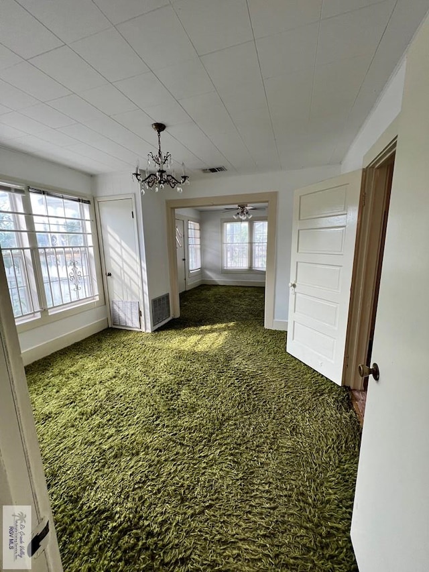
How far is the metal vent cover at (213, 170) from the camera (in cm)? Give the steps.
Edges: (201, 171), (226, 168)
Real size ≈ 38.1 cm
Size in pixels = sqrt((226 - 201)^2 + (171 - 168)^2) = 25 px
Focal length ≈ 230 px
Distance = focal length * real size / size in pixels = 230 * 38.1 / 25 = 350.5 cm
